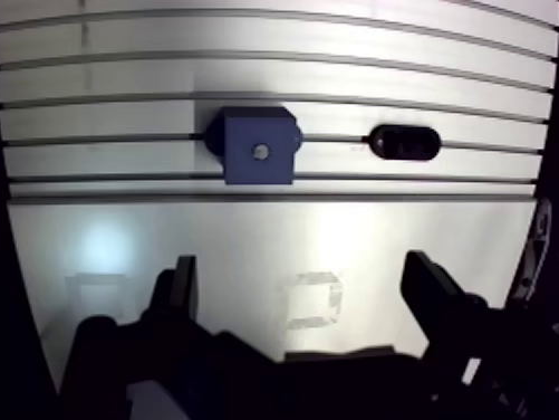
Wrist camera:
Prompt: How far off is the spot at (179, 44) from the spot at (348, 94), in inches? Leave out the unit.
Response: 8.4

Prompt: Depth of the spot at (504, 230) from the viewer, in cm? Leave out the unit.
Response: 62.9

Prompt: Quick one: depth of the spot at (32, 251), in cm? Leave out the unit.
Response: 50.8

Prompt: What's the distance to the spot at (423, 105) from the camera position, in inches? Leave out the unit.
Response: 21.3

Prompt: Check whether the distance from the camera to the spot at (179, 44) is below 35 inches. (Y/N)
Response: Y

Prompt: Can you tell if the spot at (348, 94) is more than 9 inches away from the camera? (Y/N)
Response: Y

